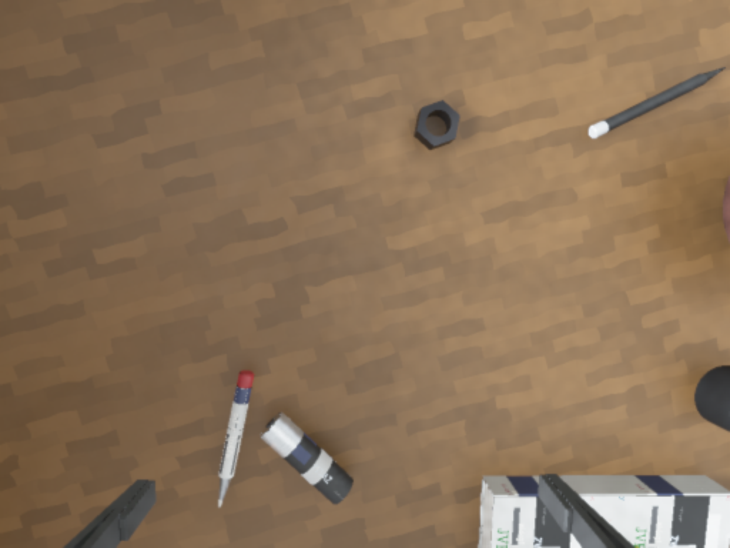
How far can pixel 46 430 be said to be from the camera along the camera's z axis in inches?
11.02

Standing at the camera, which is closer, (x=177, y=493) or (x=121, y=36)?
(x=121, y=36)

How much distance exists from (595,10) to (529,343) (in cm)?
23.1

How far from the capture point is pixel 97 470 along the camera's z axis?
28.4 cm

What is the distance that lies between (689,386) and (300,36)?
1.221 ft

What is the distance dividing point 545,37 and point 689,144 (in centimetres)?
12.7

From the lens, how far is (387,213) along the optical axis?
279mm

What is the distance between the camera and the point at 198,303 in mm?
277

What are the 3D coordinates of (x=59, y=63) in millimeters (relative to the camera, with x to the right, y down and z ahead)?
(-196, -135, 260)

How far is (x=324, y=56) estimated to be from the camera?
267 millimetres

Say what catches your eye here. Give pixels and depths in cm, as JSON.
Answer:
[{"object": "pen", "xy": [234, 430], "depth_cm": 27.6}, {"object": "nut", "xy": [445, 116], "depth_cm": 26.7}, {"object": "battery", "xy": [307, 458], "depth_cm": 27.0}]

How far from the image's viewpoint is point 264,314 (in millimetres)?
280

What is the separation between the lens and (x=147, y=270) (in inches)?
10.78

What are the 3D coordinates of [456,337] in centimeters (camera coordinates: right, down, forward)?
(6.6, 4.5, 28.9)

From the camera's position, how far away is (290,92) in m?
0.268

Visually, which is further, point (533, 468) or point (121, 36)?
point (533, 468)

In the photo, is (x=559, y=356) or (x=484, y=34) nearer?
(x=484, y=34)

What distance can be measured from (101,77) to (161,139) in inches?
2.07
